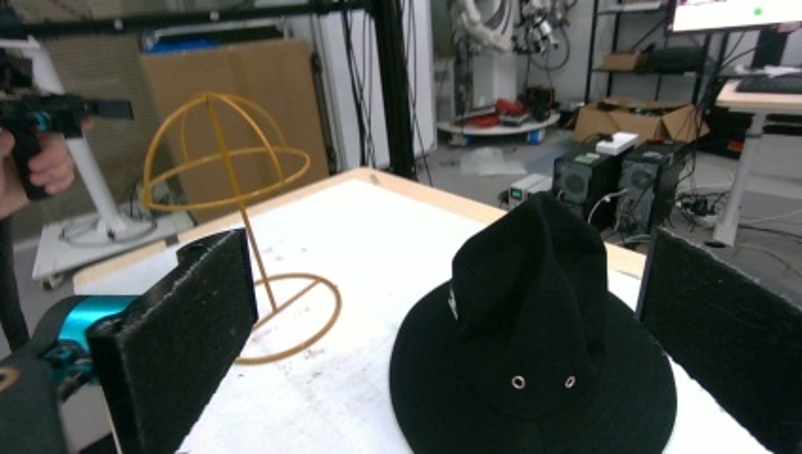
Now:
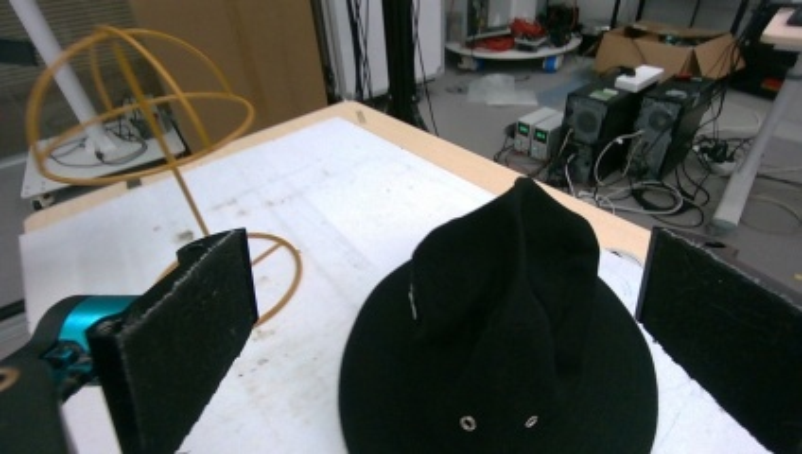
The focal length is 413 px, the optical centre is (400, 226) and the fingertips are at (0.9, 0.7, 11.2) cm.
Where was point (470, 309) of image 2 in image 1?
[507, 294]
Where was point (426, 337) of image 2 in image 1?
[469, 329]
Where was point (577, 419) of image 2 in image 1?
[608, 393]
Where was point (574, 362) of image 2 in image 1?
[598, 345]
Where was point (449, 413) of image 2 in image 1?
[501, 373]
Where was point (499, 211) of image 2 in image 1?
[525, 211]
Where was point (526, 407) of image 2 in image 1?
[565, 368]
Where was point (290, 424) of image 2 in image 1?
[349, 422]
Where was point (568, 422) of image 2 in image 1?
[600, 394]
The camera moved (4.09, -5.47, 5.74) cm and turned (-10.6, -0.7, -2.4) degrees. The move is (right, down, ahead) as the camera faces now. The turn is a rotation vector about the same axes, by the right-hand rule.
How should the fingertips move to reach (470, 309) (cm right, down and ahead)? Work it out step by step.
In image 1: (507, 294)
Lens distortion: small
With the camera's turn undone = (507, 294) rotated by (10.6, 0.7, 2.4) degrees = (510, 222)
Disparity in y = 222 - 309 = -87 px
Pixels from centre = 222 - 226 = -4 px
Depth = (focal length * move down - pixels from centre * move ahead) / disparity = (413 * (-5.47) - (-4) * 5.74) / (-87) = (-2259.11 - (-22.96)) / (-87) = -2236.15 / (-87) = 25.7 cm
Right of the camera = (x - centre x) * depth / focal length = (470 - 400) * 25.7 / 413 = 4.4 cm
Down from the camera = (y - centre y) * depth / focal length = (309 - 226) * 25.7 / 413 = 5.2 cm
From the fingertips = (right, down, depth) - fingertips = (4.4, 5.2, 25.7) - (0.9, 0.7, 11.2) = (3.5, 4.5, 14.5) cm
Is that point where the fingertips would close? no
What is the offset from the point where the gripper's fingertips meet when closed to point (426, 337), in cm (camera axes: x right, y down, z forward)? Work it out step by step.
In image 1: (469, 329)
Lens distortion: small
With the camera's turn undone = (469, 329) rotated by (10.6, 0.7, 2.4) degrees = (469, 254)
Disparity in y = 254 - 337 = -83 px
Pixels from centre = 254 - 226 = 28 px
Depth = (focal length * move down - pixels from centre * move ahead) / disparity = (413 * (-5.47) - 28 * 5.74) / (-83) = (-2259.11 - 160.72) / (-83) = -2419.83 / (-83) = 29.2 cm
Right of the camera = (x - centre x) * depth / focal length = (426 - 400) * 29.2 / 413 = 1.8 cm
Down from the camera = (y - centre y) * depth / focal length = (337 - 226) * 29.2 / 413 = 7.8 cm
From the fingertips = (right, down, depth) - fingertips = (1.8, 7.8, 29.2) - (0.9, 0.7, 11.2) = (0.9, 7.1, 18.0) cm
Is that point where the fingertips would close? no
